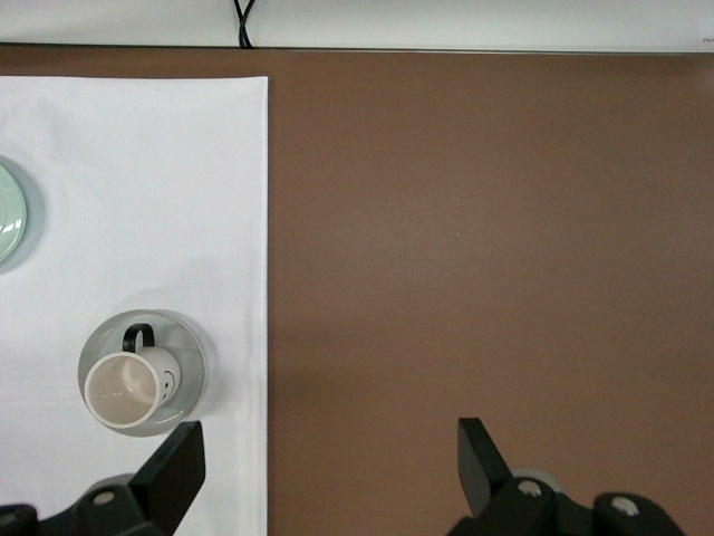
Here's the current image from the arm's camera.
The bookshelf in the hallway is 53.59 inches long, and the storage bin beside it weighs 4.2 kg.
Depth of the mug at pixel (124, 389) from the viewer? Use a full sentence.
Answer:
The depth of the mug at pixel (124, 389) is 61.4 centimetres.
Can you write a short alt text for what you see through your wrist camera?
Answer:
A white mug with a black handle lies on a gray plate on a white cloth, with black gripper fingers at the bottom of the view.
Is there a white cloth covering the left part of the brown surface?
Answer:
Yes, a white cloth lies over the left part of the brown surface.
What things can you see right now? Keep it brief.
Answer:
Mug, gray plate, part of a green plate, white cloth, brown surface, black cables, black gripper fingers
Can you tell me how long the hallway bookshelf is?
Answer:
The hallway bookshelf is 53.59 inches long.
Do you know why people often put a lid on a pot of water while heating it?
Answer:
A lid keeps heat and steam in, so the water boils sooner.
